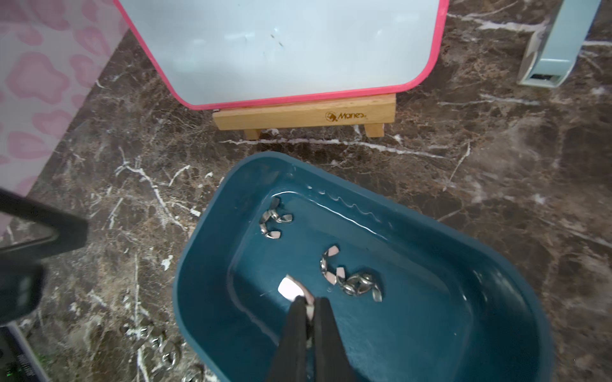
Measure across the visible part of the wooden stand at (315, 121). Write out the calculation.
Actual span ≈ 18.0 cm
Endpoints: (225, 130), (394, 114)
Span in the image = √((394 - 225)² + (130 - 114)²) = 170 px
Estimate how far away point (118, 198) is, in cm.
34.4
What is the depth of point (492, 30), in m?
0.230
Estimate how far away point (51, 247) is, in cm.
12.2
